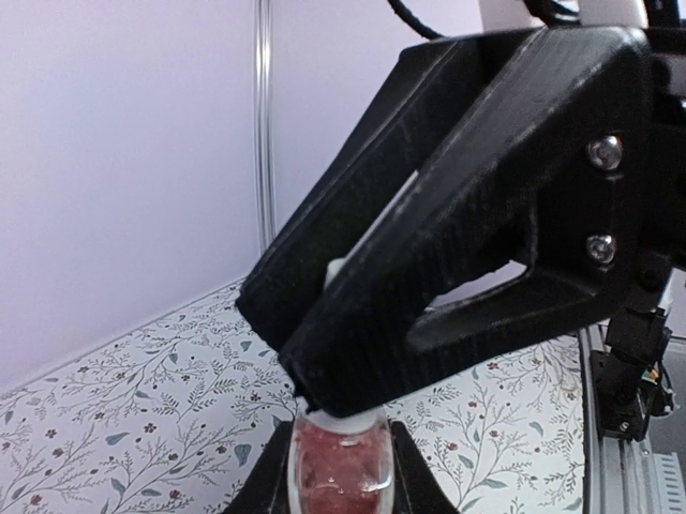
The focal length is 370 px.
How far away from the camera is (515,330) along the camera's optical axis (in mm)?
63

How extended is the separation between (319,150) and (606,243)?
2.463 feet

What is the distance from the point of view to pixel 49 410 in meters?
0.357

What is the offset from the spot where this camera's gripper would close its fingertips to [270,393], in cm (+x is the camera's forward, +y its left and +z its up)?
(35.4, 9.0, -13.3)

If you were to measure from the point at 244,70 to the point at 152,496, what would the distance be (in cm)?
81.2

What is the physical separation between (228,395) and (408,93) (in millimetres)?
460

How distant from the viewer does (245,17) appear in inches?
27.79

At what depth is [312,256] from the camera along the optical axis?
65 mm

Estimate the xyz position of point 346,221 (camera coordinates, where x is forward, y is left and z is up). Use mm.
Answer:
(67, -1, 6)

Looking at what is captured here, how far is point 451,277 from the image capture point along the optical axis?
0.052 meters

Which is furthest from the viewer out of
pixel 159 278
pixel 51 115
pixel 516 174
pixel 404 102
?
pixel 159 278

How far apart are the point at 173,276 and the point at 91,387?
11.68 inches

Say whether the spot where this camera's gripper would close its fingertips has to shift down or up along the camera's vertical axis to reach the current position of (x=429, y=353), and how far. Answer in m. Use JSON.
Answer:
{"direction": "up", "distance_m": 0.035}

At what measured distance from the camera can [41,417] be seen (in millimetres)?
342

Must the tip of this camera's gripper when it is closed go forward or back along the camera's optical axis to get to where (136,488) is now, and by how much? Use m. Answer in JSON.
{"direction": "forward", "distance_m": 0.186}

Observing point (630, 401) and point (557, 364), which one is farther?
point (557, 364)

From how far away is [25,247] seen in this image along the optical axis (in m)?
0.409

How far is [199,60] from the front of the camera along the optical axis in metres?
0.633

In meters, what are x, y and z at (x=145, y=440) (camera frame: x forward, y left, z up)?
(0.346, 0.227, -0.220)

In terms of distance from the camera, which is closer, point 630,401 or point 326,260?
point 326,260

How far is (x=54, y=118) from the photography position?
41.5cm

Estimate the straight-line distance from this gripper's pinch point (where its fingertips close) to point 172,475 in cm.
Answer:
32.9

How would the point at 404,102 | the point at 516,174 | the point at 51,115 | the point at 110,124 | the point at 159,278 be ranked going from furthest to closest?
the point at 159,278 → the point at 110,124 → the point at 51,115 → the point at 404,102 → the point at 516,174

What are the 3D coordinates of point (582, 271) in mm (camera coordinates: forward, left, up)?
(67, -53, -4)

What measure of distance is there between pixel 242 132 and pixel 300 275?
2.614ft

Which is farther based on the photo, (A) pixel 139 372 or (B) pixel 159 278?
(B) pixel 159 278
